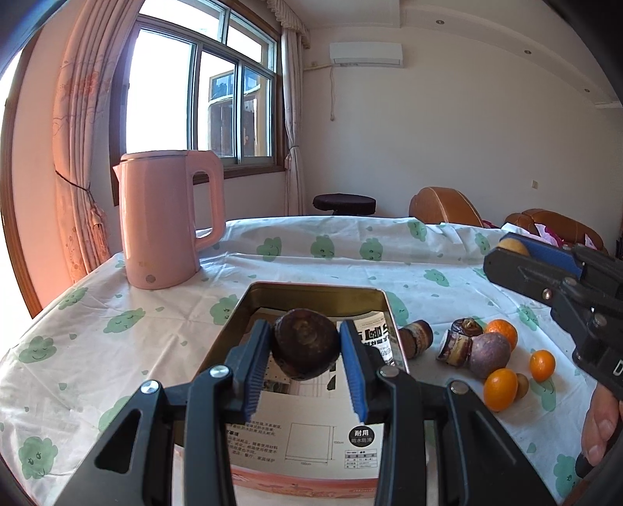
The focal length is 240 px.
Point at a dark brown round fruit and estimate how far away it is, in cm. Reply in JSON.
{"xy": [306, 346], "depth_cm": 10.8}
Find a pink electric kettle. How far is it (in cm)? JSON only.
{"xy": [156, 202], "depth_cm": 29.2}
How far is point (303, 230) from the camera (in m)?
0.443
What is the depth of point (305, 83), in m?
2.080
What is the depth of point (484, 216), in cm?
204.1
